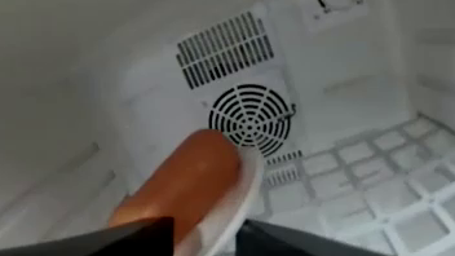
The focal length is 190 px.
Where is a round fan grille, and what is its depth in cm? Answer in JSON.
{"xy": [251, 118], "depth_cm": 20.9}
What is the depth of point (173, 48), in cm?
20.7
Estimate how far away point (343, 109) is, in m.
0.187
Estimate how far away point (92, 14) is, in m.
0.169
